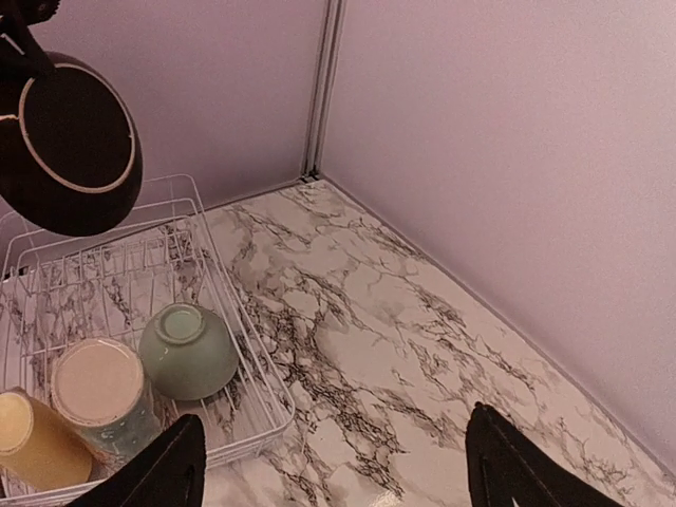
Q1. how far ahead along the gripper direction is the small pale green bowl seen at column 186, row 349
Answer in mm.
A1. 197

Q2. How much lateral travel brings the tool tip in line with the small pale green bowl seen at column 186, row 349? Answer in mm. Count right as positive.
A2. -141

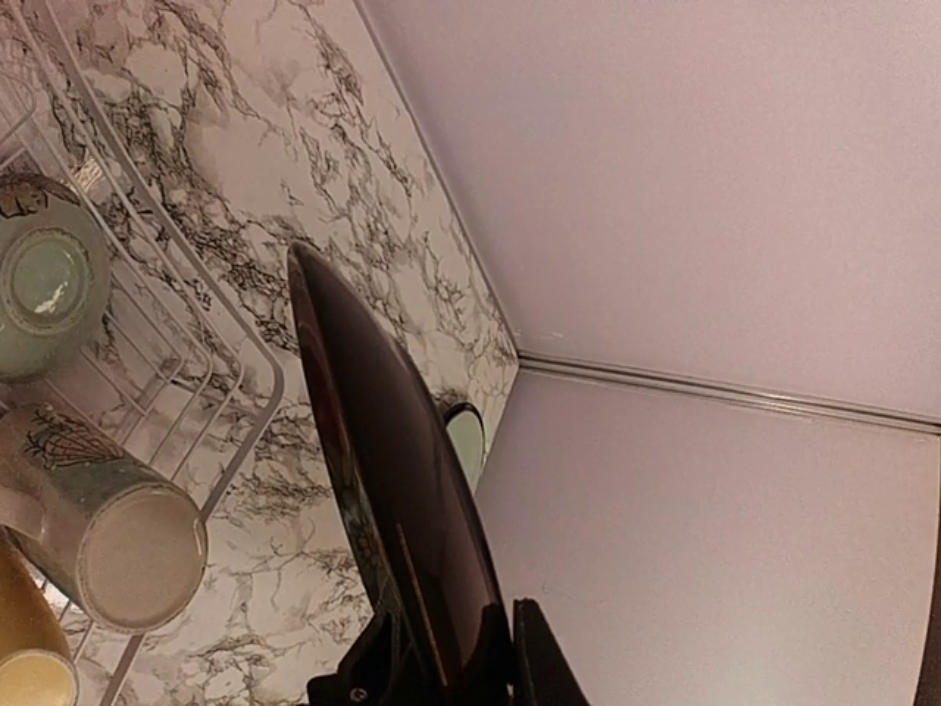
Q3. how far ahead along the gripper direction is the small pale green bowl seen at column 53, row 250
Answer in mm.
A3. 118

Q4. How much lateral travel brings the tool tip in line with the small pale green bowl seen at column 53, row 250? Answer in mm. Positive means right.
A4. -208

